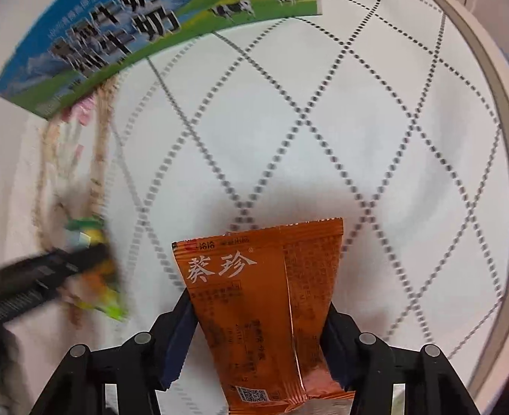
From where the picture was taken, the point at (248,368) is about 82 mm away.
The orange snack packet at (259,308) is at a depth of 80 mm.
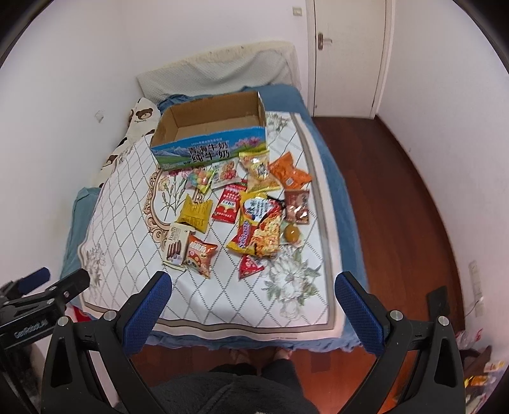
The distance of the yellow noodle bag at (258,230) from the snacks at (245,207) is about 66 mm.
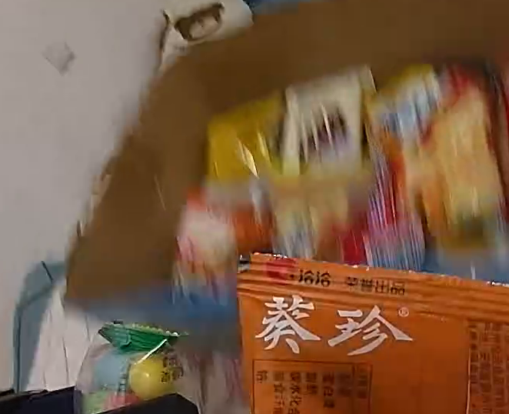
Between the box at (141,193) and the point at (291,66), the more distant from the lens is the point at (291,66).
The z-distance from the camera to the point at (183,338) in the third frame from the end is 77 mm.
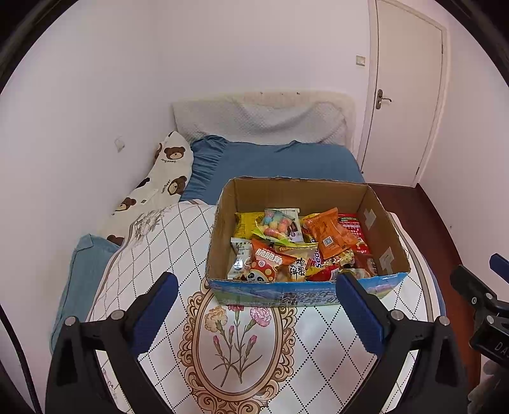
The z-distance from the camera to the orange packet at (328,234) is 340 mm.
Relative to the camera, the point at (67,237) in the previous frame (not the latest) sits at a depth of 1150 mm.
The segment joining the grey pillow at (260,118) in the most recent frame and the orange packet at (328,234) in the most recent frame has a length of 1237 mm.
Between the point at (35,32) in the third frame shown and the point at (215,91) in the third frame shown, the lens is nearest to the point at (215,91) in the third frame shown.
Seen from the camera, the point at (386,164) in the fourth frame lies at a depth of 1514 mm.
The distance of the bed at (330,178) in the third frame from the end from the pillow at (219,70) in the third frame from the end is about 1474 mm.
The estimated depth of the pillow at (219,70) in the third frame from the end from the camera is 1305 mm.
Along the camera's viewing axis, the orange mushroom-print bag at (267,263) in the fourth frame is 294 mm out.
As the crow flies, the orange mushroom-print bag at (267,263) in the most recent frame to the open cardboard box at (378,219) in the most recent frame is 242 mm.
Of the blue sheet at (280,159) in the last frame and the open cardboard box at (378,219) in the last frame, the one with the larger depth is the blue sheet.
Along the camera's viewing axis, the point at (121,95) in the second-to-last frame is 1327 mm out.
